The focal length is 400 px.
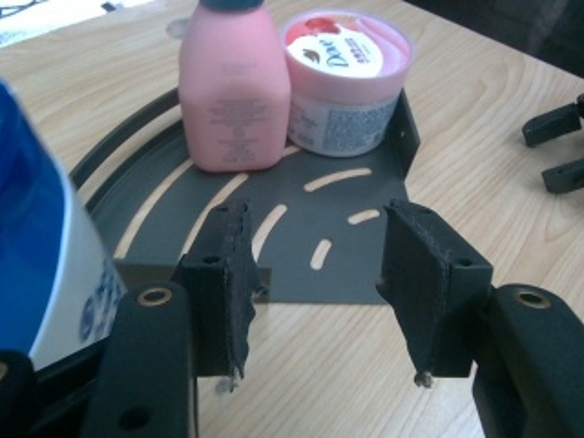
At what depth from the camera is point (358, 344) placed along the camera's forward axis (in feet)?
0.72

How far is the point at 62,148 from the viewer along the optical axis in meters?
0.30

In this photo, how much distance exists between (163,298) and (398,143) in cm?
27.2

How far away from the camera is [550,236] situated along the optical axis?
0.28 metres

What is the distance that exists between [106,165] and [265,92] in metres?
0.14

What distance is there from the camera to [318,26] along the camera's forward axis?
294mm

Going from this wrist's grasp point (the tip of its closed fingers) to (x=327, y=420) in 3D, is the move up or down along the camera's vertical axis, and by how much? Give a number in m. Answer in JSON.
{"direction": "down", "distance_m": 0.092}

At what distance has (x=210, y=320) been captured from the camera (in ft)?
0.24

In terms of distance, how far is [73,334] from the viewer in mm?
90

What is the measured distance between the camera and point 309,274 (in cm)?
24.4

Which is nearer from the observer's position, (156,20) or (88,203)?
(88,203)

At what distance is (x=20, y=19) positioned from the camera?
154.4cm

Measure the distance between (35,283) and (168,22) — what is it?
0.43 meters

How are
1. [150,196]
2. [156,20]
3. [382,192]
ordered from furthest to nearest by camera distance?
1. [156,20]
2. [382,192]
3. [150,196]

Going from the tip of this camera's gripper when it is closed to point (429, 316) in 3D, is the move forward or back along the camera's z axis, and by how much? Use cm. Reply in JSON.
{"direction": "back", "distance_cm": 3.1}

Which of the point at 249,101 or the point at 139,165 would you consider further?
the point at 139,165

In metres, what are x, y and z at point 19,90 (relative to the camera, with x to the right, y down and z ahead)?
(-0.236, -0.111, 0.335)

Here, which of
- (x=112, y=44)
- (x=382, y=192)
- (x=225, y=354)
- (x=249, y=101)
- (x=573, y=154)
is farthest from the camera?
(x=112, y=44)

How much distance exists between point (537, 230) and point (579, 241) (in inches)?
1.13

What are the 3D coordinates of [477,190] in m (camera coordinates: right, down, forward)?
(0.141, -0.021, 0.304)

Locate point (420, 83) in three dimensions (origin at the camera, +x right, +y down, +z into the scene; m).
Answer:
(0.126, -0.133, 0.391)

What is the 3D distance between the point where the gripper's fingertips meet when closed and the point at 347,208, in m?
0.17

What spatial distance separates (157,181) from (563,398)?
0.879 ft

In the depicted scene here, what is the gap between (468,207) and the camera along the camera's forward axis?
0.29 meters

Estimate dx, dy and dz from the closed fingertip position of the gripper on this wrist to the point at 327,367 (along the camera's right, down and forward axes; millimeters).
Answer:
(12, 72, 98)

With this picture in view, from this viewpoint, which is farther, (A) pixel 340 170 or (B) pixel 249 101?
(A) pixel 340 170

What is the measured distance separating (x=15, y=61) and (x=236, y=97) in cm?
27.0
